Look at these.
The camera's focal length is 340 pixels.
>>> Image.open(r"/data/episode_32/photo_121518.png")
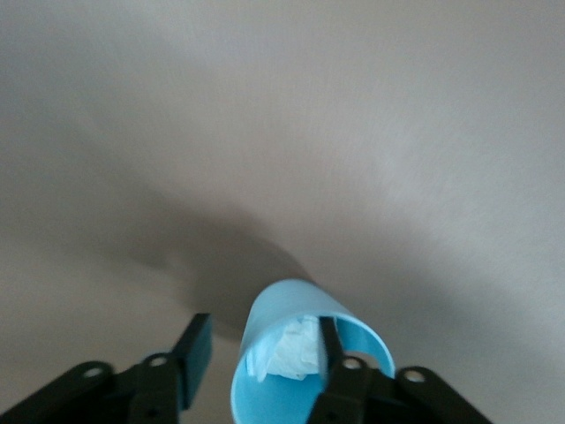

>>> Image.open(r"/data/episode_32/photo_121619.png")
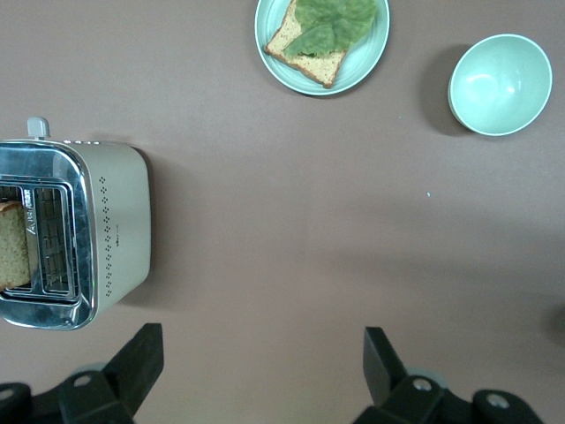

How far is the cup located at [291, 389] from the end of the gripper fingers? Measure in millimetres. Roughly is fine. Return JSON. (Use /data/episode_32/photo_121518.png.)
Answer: {"result_mm": 51}
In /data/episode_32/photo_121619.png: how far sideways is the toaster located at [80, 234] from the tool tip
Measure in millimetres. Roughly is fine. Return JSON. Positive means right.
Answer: {"right_mm": -251}
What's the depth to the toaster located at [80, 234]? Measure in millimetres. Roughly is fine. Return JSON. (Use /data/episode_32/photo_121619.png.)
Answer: {"result_mm": 432}
